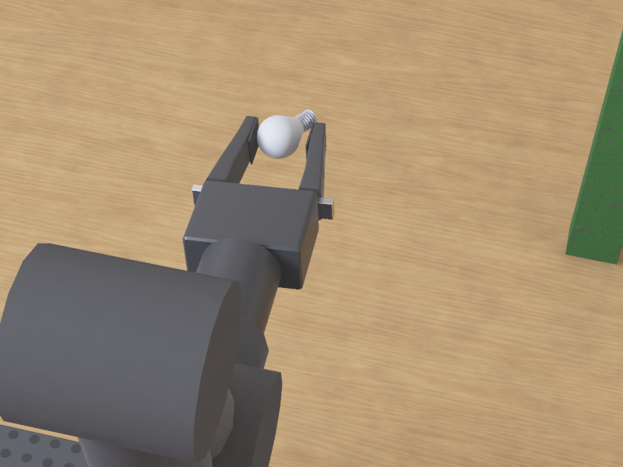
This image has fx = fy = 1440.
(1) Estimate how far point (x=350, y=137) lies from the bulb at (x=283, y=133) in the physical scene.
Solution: approximately 126 centimetres
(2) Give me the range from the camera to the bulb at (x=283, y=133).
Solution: approximately 104 centimetres
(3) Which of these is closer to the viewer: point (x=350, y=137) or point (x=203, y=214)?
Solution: point (x=203, y=214)
